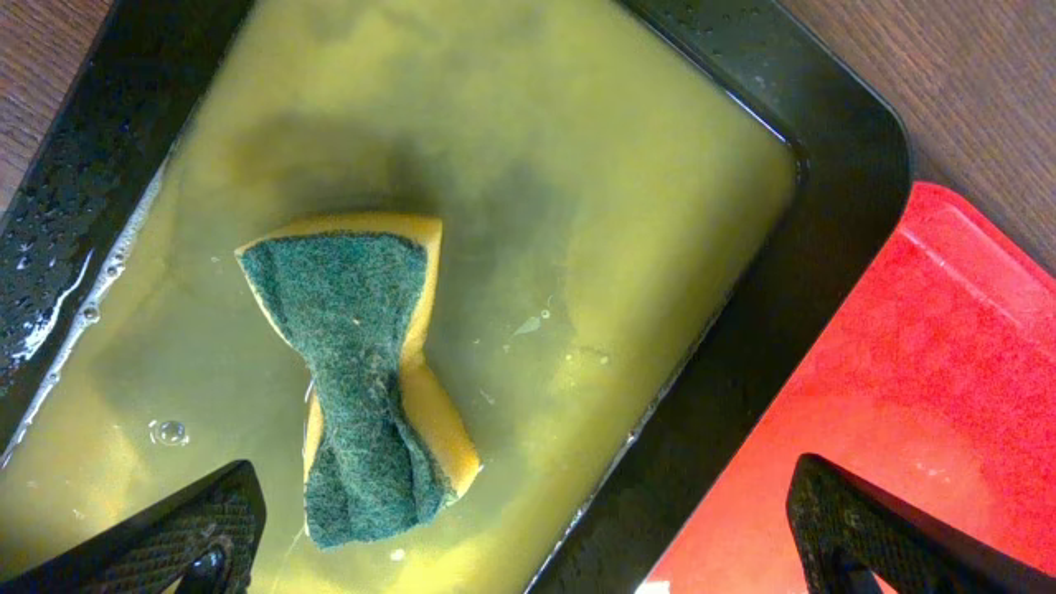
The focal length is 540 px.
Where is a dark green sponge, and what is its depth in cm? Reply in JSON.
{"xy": [335, 281], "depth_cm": 13.9}
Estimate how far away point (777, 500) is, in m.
0.22
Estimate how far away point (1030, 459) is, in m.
0.24
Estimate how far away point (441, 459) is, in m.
0.16
